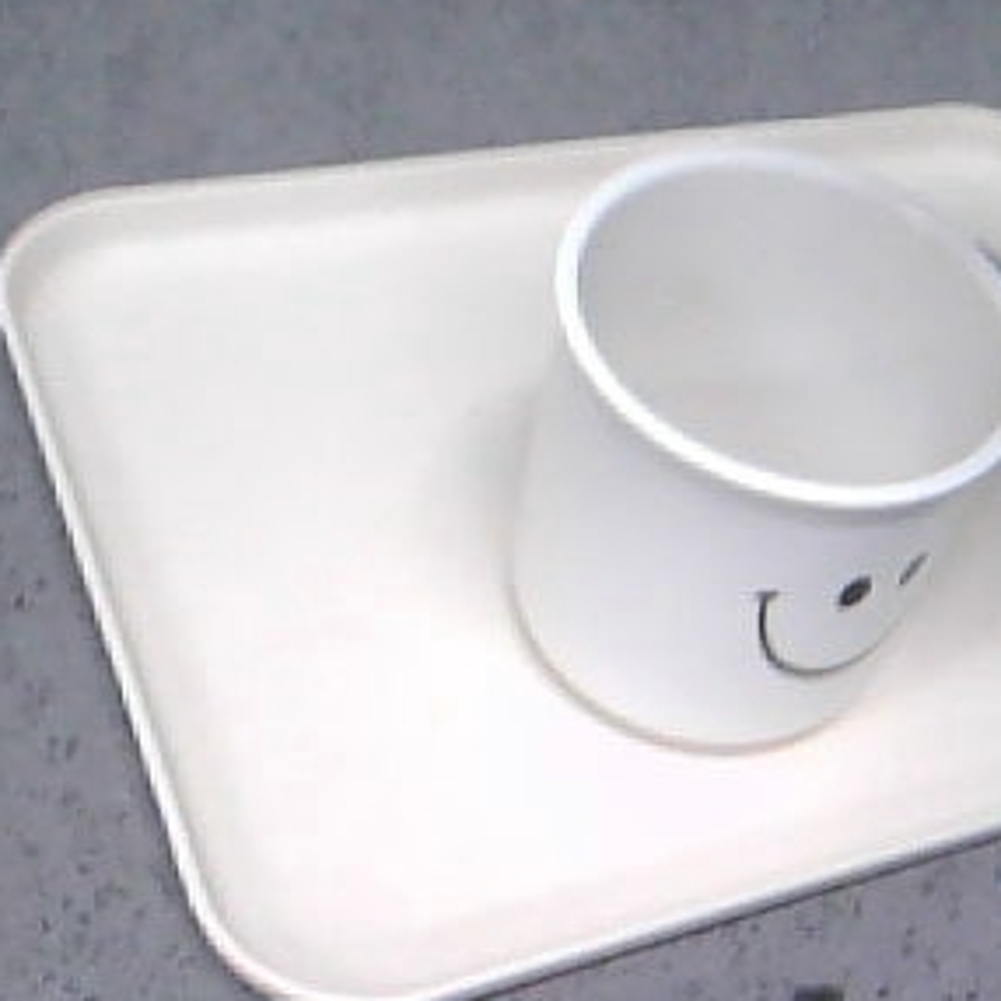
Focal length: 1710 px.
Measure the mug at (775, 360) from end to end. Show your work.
Physical size: about 12.0 cm
Opposite edges: (569, 683), (888, 184)
Size in pixels = sqrt((888 - 569)^2 + (683 - 184)^2) = 592 px
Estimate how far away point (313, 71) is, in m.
0.479
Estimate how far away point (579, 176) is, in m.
0.465
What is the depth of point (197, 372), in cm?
40.3
